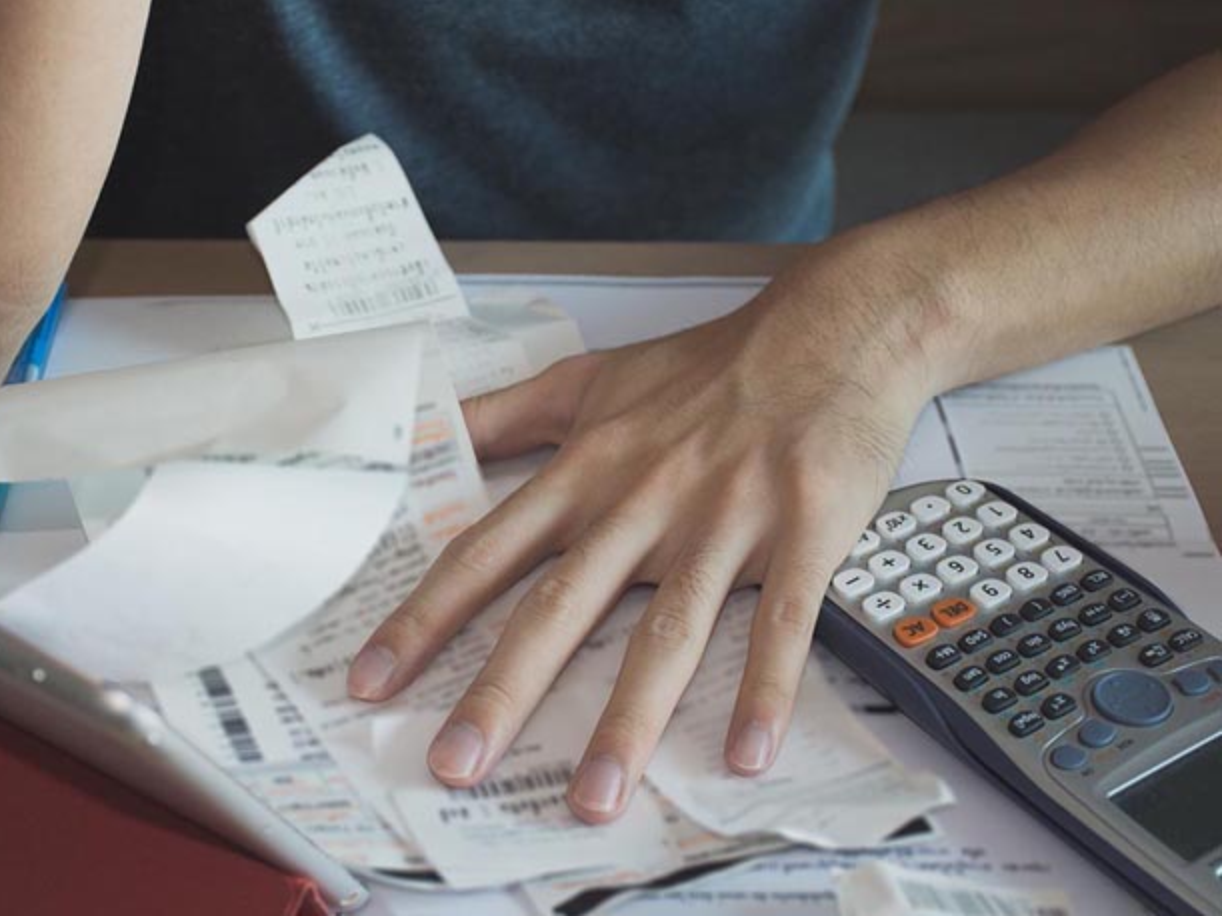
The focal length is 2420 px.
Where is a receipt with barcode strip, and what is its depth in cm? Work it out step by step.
Position in the image: (355, 247)
Edges: (287, 191), (459, 317)
Size in the image = sqrt((459 - 287)**2 + (317 - 191)**2) = 213 px
Actual size ~ 7.3 cm
Depth = focal length * actual size / size in the image = 2420 * 7.3 / 213 = 82.9 cm
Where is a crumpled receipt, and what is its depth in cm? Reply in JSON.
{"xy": [209, 493], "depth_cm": 66.6}
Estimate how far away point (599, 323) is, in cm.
84.2
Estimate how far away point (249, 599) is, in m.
0.670
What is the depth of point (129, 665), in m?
0.671
